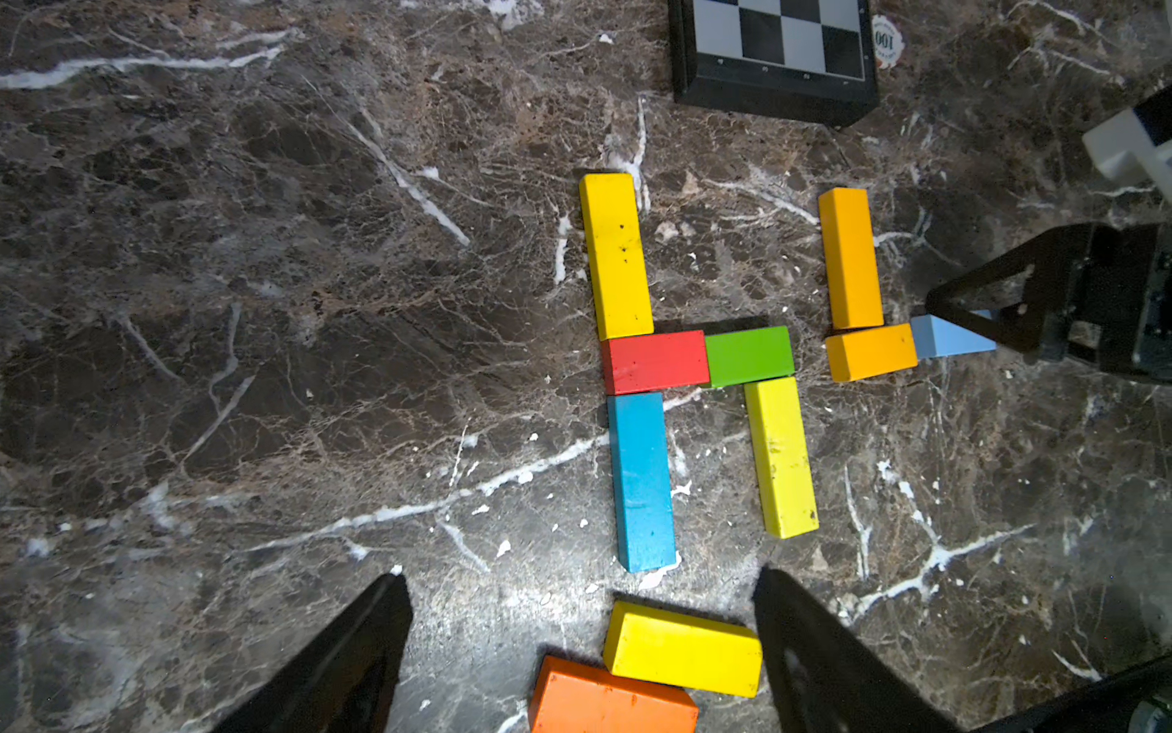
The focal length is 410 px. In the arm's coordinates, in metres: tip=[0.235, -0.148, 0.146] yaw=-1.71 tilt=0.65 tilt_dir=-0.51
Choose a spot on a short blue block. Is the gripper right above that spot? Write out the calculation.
Short blue block: at (636, 410)
Going straight down, the gripper lands at: (512, 488)
Offset right in the picture ~ 0.066 m
Offset up in the picture ~ 0.039 m
Picture right, in the arm's axes = (cos(yaw), sin(yaw)) = (cos(-1.71), sin(-1.71)) = (-0.139, -0.990)
Picture up, in the arm's axes = (-sin(yaw), cos(yaw)) = (0.990, -0.139)
Move = offset right * picture right + offset up * picture up = 0.066 * (-0.139, -0.990) + 0.039 * (0.990, -0.139) = (0.029, -0.071) m
New position = tip + move = (0.235, -0.148) + (0.029, -0.071) = (0.264, -0.219) m
Length of the move = sqrt(0.029**2 + (-0.071)**2) = 0.077 m
Lined up (within 0.02 m)? 0.077 >= 0.02, so no
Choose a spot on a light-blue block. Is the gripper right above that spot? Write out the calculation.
Light-blue block: at (942, 339)
Going straight down, the gripper lands at: (512, 488)
Offset right in the picture ~ 0.295 m
Offset up in the picture ~ 0.084 m
Picture right, in the arm's axes = (cos(yaw), sin(yaw)) = (cos(-1.71), sin(-1.71)) = (-0.139, -0.990)
Picture up, in the arm's axes = (-sin(yaw), cos(yaw)) = (0.990, -0.139)
Move = offset right * picture right + offset up * picture up = 0.295 * (-0.139, -0.990) + 0.084 * (0.990, -0.139) = (0.042, -0.304) m
New position = tip + move = (0.235, -0.148) + (0.042, -0.304) = (0.277, -0.452) m
Length of the move = sqrt(0.042**2 + (-0.304)**2) = 0.307 m
Lined up (within 0.02 m)? 0.307 >= 0.02, so no
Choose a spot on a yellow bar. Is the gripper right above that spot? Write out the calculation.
Yellow bar: at (608, 189)
Going straight down, the gripper lands at: (512, 488)
Offset right in the picture ~ 0.051 m
Offset up in the picture ~ 0.158 m
Picture right, in the arm's axes = (cos(yaw), sin(yaw)) = (cos(-1.71), sin(-1.71)) = (-0.139, -0.990)
Picture up, in the arm's axes = (-sin(yaw), cos(yaw)) = (0.990, -0.139)
Move = offset right * picture right + offset up * picture up = 0.051 * (-0.139, -0.990) + 0.158 * (0.990, -0.139) = (0.149, -0.072) m
New position = tip + move = (0.235, -0.148) + (0.149, -0.072) = (0.384, -0.220) m
Length of the move = sqrt(0.149**2 + (-0.072)**2) = 0.165 m
Lined up (within 0.02 m)? 0.165 >= 0.02, so no
